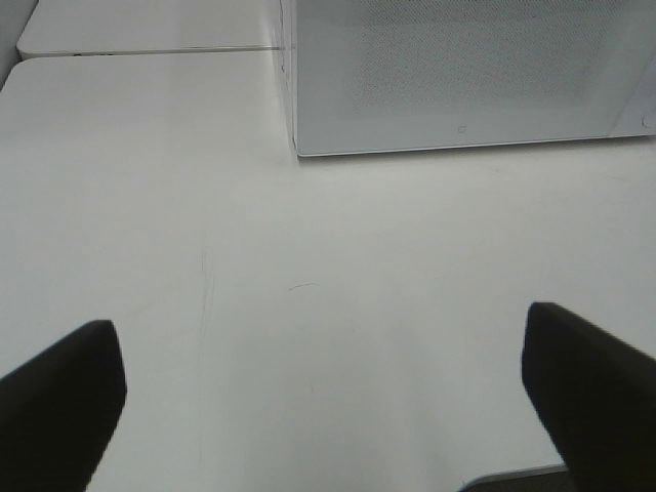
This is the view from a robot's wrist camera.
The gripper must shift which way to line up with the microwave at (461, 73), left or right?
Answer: Right.
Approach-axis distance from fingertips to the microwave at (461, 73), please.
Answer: 40.5 cm.
